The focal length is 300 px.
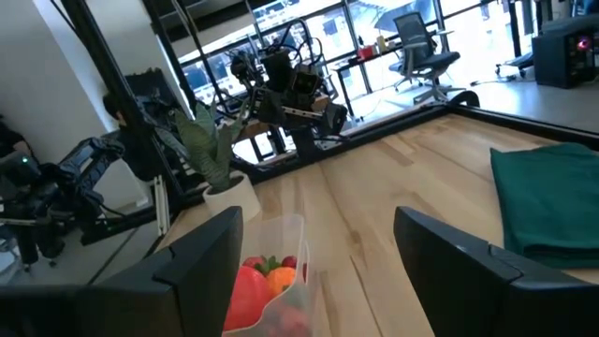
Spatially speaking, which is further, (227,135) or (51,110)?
(51,110)

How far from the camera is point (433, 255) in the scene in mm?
83

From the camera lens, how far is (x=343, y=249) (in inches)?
15.79

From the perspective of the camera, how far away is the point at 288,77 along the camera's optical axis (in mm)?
590

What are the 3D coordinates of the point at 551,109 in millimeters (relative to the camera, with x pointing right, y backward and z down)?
(2090, -2493, -490)

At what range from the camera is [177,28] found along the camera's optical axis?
4.11m

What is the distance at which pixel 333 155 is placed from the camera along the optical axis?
762mm

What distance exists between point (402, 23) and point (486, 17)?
39.74 inches

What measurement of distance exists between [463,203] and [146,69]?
4.08 m

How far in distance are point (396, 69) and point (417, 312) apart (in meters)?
3.72

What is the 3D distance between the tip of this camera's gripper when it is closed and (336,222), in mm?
369

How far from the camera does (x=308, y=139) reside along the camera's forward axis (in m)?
0.76

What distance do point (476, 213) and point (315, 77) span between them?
1.153 feet

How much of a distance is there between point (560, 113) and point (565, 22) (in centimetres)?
118.4

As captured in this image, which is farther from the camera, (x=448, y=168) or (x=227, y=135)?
(x=227, y=135)

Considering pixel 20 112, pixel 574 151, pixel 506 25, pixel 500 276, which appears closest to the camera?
pixel 500 276

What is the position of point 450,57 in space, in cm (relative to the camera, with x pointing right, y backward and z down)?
(158.5, -316.0, -115.6)

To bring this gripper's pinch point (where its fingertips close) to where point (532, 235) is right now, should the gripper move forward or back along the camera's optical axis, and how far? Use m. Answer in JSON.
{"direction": "forward", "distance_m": 0.186}

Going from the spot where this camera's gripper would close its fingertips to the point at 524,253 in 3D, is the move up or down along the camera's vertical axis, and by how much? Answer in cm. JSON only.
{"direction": "down", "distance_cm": 6.1}

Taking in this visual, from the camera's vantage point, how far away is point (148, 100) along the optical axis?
5.671 ft

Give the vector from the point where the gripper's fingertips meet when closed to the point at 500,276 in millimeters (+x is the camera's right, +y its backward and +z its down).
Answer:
(30, 48, 3)

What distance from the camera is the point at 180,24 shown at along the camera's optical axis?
4102 mm

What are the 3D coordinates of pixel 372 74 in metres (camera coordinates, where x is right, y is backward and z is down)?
(0.930, -3.816, -1.178)

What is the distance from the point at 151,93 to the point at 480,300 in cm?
207.4

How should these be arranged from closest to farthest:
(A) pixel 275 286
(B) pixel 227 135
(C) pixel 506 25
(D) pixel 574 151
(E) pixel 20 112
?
(A) pixel 275 286
(D) pixel 574 151
(B) pixel 227 135
(E) pixel 20 112
(C) pixel 506 25

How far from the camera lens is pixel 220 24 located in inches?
164.81

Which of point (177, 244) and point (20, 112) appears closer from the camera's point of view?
point (177, 244)
